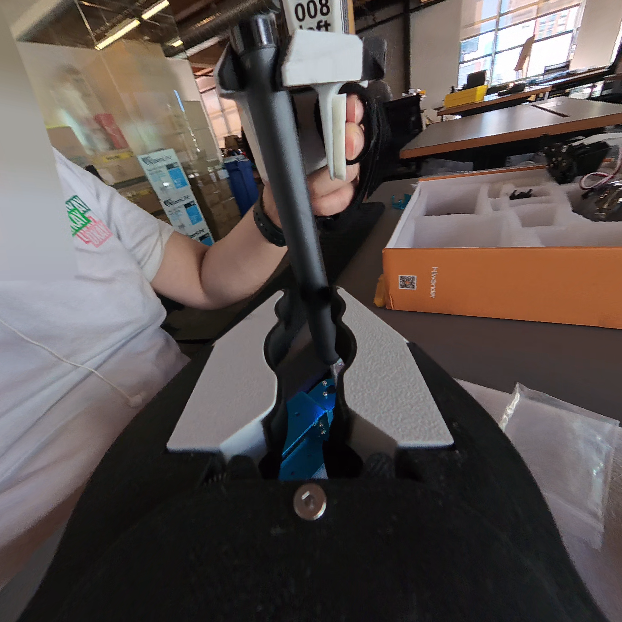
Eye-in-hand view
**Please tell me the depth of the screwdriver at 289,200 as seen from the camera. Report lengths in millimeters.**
119mm or so.

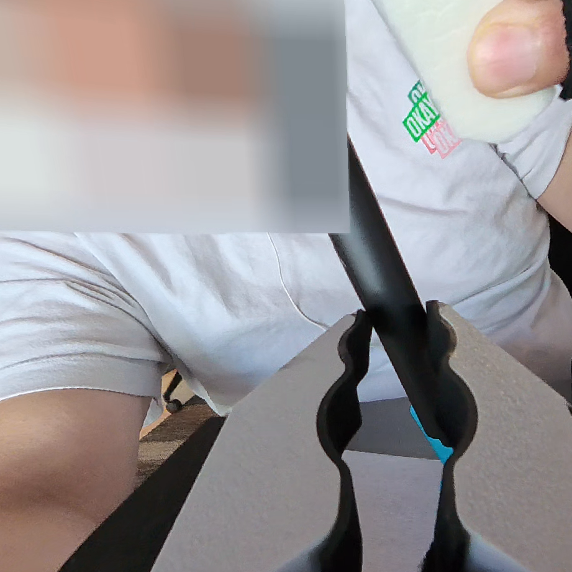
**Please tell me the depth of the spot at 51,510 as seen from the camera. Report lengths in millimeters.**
254mm or so.

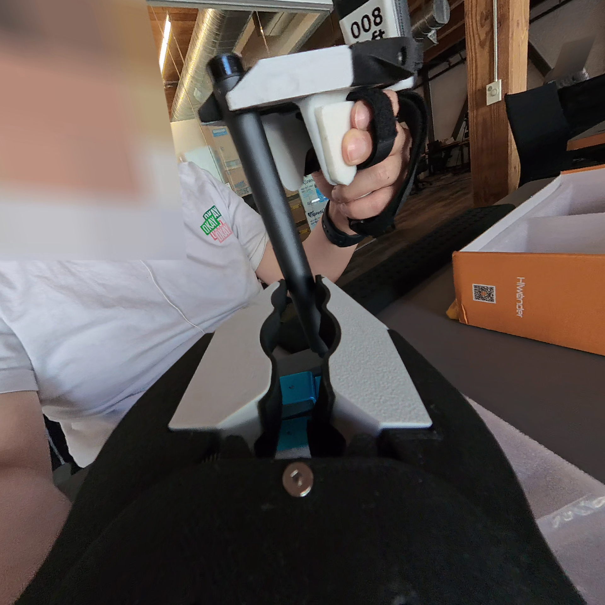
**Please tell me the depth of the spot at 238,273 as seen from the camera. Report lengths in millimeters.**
433mm or so.

